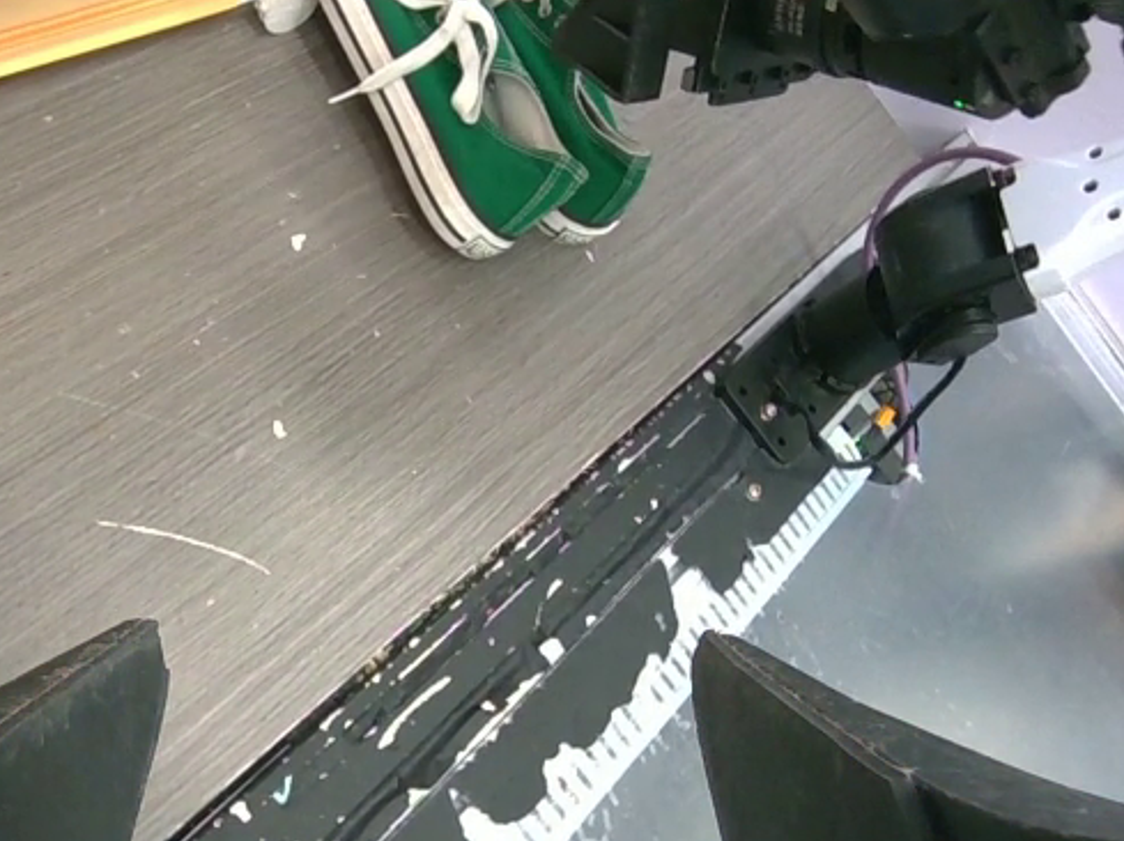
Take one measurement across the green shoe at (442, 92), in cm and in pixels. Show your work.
Actual span ≈ 8.1 cm
Edges: (390, 134), (506, 44)
Span in the image = √((506 - 390)² + (134 - 44)²) = 147 px
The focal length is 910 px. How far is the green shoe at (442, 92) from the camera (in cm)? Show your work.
Depth = focal length · actual span / span in the image = 910 · 8.1 / 147 = 50.1 cm
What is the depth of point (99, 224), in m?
0.431
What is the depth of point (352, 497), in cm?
45.0
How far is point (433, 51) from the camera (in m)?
0.459
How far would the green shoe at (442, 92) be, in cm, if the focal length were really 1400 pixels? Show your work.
Depth = focal length · actual span / span in the image = 1400 · 8.1 / 147 = 77.1 cm
